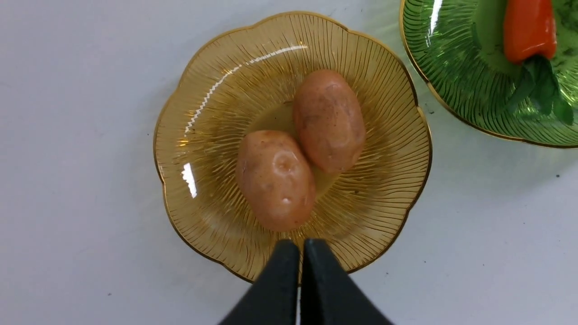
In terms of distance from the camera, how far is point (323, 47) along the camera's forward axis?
379 mm

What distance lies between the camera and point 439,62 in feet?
1.23

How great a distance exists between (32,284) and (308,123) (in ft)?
1.12

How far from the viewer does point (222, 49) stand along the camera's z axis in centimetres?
38.3

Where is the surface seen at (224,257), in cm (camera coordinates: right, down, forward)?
(-6.0, 8.1, 36.7)

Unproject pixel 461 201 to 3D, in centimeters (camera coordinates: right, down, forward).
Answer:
(15.5, 3.0, 37.2)

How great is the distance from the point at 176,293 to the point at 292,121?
0.673 feet

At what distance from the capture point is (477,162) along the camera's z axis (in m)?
0.38

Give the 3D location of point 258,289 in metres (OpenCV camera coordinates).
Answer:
(-0.007, 0.026, 0.087)

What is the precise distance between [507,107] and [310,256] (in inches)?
13.16

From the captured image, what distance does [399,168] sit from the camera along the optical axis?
365mm

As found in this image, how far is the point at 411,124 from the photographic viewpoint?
0.36m

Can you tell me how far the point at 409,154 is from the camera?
14.10 inches

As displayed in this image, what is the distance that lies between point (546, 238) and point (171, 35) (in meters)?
0.41

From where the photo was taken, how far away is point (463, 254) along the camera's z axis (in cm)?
36.6

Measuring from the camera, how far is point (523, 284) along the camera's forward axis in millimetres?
356

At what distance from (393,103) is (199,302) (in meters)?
0.26

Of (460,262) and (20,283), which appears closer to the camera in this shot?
(460,262)

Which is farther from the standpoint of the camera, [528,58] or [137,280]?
[137,280]

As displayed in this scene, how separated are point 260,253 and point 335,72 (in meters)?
0.18
